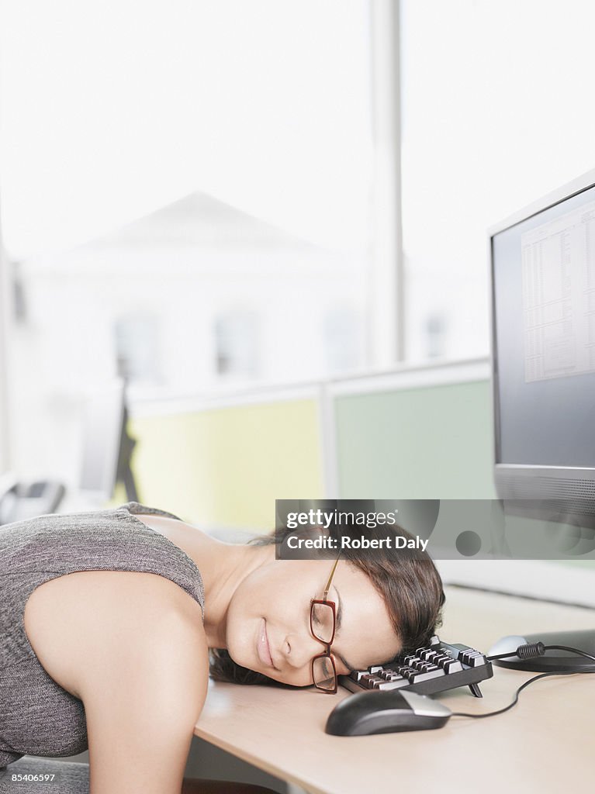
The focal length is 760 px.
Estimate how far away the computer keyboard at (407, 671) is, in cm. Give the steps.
Endpoints: (352, 672), (491, 677)
Physical span ≈ 15.5 cm
Span in pixels = √((491 − 352)² + (677 − 672)²) = 139 px
Distance from the camera = focal length × physical span / span in pixels = 760 × 15.5 / 139 = 84.7 cm
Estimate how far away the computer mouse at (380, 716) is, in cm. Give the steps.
Endpoints: (325, 724), (452, 713)
Physical span ≈ 12.2 cm
Span in pixels = √((452 − 325)² + (724 − 713)²) = 127 px
Distance from the camera = focal length × physical span / span in pixels = 760 × 12.2 / 127 = 73.0 cm
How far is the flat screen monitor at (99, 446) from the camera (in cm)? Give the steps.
Endpoints: (117, 379), (104, 497)
Physical span ≈ 37.8 cm
Span in pixels = √((117 − 104)² + (497 − 379)²) = 119 px
Distance from the camera = focal length × physical span / span in pixels = 760 × 37.8 / 119 = 241.4 cm
